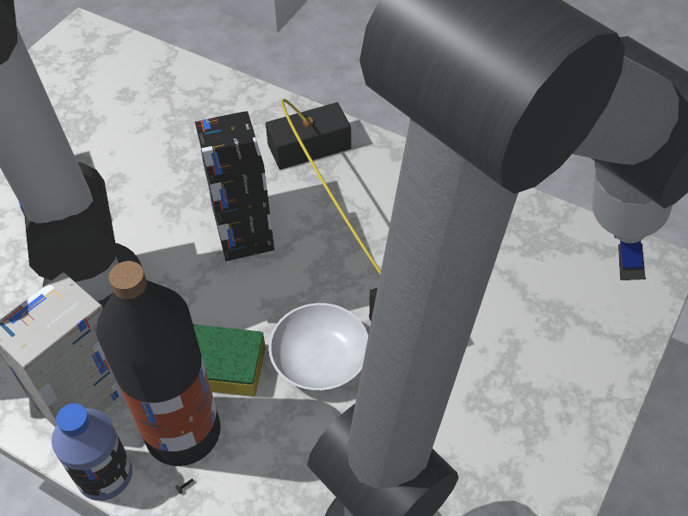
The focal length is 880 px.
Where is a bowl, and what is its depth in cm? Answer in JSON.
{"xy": [318, 347], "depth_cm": 107.4}
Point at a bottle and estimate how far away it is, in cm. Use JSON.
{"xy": [91, 451], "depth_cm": 88.4}
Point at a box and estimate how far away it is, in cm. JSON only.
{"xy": [58, 349], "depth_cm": 89.9}
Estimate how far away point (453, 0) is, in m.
0.420
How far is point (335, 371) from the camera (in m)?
1.053
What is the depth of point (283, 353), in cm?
106.0
